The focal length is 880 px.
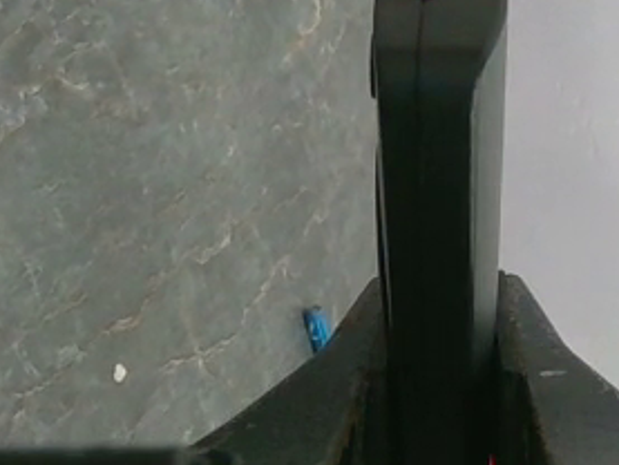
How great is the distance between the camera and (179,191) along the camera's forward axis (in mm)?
378

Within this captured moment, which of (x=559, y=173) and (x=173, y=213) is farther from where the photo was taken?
(x=559, y=173)

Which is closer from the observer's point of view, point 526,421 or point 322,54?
point 526,421

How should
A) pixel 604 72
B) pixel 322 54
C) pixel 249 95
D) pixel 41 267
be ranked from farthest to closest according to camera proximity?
pixel 604 72
pixel 322 54
pixel 249 95
pixel 41 267

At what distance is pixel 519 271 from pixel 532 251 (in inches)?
0.88

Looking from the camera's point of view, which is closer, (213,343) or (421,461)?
(421,461)

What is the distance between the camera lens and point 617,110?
2.380ft

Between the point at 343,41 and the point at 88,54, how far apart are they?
311 mm

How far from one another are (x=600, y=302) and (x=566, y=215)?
85 mm

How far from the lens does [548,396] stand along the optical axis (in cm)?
9.4

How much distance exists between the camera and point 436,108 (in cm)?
8.2

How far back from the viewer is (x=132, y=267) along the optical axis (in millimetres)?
340

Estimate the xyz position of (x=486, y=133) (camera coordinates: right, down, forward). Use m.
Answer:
(0.018, -0.010, 0.086)

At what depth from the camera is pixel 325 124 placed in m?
0.558

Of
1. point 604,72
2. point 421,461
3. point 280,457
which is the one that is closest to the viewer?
point 280,457

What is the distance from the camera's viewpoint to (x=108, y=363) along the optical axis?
0.320 meters

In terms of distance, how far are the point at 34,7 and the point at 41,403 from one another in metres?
0.128

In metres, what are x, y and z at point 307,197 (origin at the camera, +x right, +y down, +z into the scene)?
(0.000, -0.020, 0.513)

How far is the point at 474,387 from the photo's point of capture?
0.105 meters

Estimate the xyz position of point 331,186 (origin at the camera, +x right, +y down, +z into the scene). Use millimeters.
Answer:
(15, -29, 553)

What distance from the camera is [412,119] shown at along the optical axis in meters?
0.084

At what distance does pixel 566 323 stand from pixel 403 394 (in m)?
0.710

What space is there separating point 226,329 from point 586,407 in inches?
12.57
